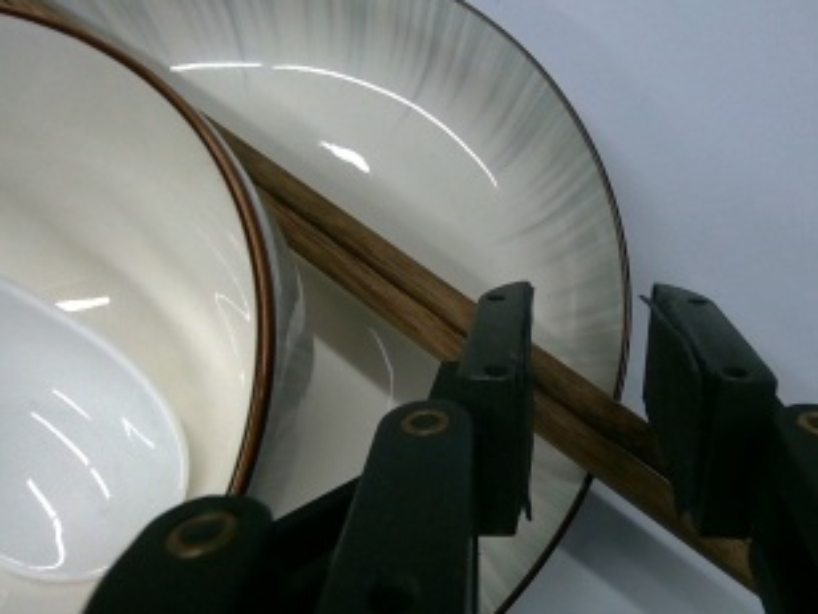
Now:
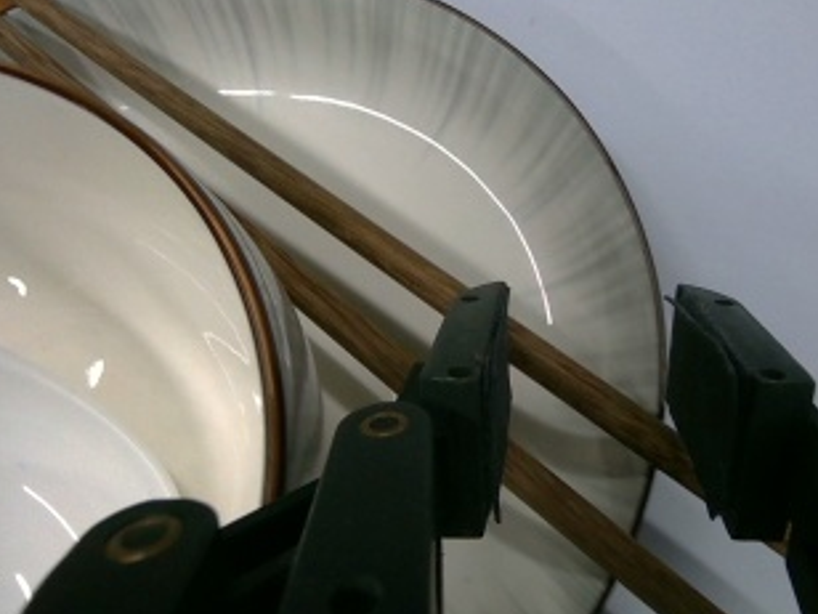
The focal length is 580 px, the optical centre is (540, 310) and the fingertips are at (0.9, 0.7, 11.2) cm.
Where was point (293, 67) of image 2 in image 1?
[276, 40]
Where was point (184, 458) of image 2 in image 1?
[185, 396]
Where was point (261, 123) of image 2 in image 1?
[247, 95]
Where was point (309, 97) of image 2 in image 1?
[292, 67]
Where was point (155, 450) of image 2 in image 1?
[161, 388]
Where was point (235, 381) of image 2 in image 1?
[234, 330]
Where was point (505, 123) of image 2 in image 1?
[475, 86]
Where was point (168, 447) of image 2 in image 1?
[170, 388]
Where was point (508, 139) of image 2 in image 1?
[478, 103]
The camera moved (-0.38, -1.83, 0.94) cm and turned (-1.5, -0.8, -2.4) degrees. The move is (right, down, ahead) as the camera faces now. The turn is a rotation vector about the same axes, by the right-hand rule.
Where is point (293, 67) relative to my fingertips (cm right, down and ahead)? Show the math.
Same point in image 1: (276, 40)
Lens distortion: small
Without the rotation = (276, 40) rotated by (1.5, 0.8, 2.4) degrees = (294, 12)
Parallax in y = 12 − 67 = -55 px
Pixels from centre = 12 − 310 = -298 px
Depth = (focal length × move down − pixels from centre × move ahead) / parallax = (580 × (-1.83) − (-298) × 0.94) / (-55) = (-1061.4 − (-280.12)) / (-55) = -781.28 / (-55) = 14.2 cm
Right of the camera = (x − centre x) × depth / focal length = (293 − 540) × 14.2 / 580 = -6.0 cm
Down from the camera = (y − centre y) × depth / focal length = (67 − 310) × 14.2 / 580 = -5.9 cm
From the fingertips = (right, down, depth) − fingertips = (-6.0, -5.9, 14.2) − (0.9, 0.7, 11.2) = (-6.9, -6.6, 3.0) cm
If I closed now, would that point be between the fingertips? no
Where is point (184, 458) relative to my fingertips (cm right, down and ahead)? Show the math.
Same point in image 1: (185, 396)
Lens distortion: small
Without the rotation = (185, 396) rotated by (1.5, 0.8, 2.4) degrees = (194, 365)
Parallax in y = 365 − 458 = -93 px
Pixels from centre = 365 − 310 = 55 px
Depth = (focal length × move down − pixels from centre × move ahead) / parallax = (580 × (-1.83) − 55 × 0.94) / (-93) = (-1061.4 − 51.7) / (-93) = -1113.1 / (-93) = 12.0 cm
Right of the camera = (x − centre x) × depth / focal length = (184 − 540) × 12.0 / 580 = -7.4 cm
Down from the camera = (y − centre y) × depth / focal length = (458 − 310) × 12.0 / 580 = 3.1 cm
From the fingertips = (right, down, depth) − fingertips = (-7.4, 3.1, 12.0) − (0.9, 0.7, 11.2) = (-8.3, 2.4, 0.8) cm
If I closed now, would that point be between the fingertips? no
